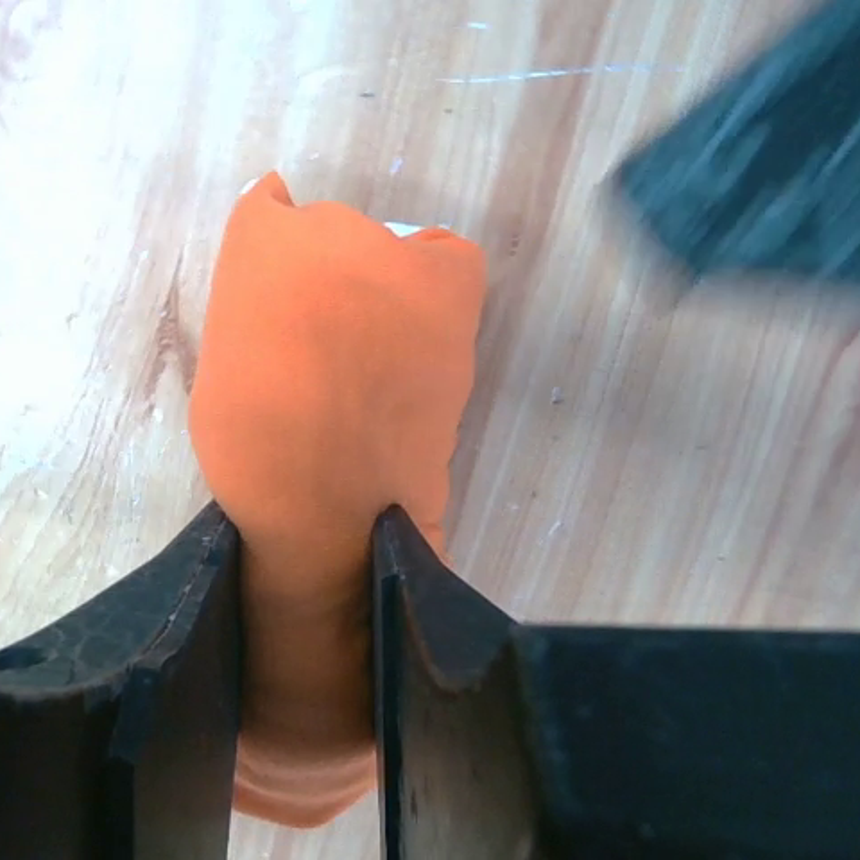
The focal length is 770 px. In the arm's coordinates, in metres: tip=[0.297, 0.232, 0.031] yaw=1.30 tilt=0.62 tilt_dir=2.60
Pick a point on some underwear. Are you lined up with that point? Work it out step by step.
Underwear: pixel (334, 412)
Going straight down, the gripper lands at: (311, 518)
Gap right in the image: about 0.001 m
Gap up in the image: about 0.027 m
Image right, in the arm's axes = (cos(yaw), sin(yaw)) = (cos(1.30), sin(1.30)) = (0.267, 0.964)
Image up, in the arm's axes = (-sin(yaw), cos(yaw)) = (-0.964, 0.267)
Move = gap right * image right + gap up * image up = 0.001 * (0.267, 0.964) + 0.027 * (-0.964, 0.267) = (-0.026, 0.008) m
Goal = tip + move = (0.297, 0.232) + (-0.026, 0.008) = (0.271, 0.240) m
Distance to move = sqrt((-0.026)^2 + 0.008^2) = 0.027 m
Lined up (within 0.02 m)? 0.027 >= 0.02, so no
